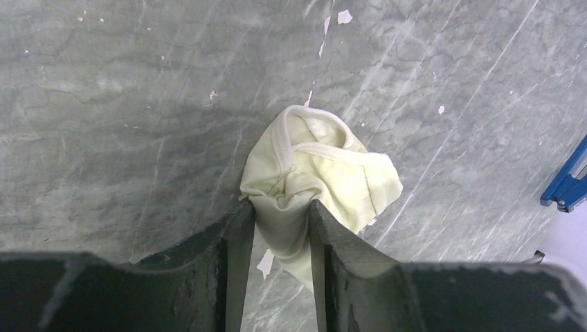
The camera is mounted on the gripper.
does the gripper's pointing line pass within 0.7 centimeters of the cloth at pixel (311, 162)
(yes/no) no
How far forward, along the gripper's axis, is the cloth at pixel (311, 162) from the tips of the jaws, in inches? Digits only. 0.8
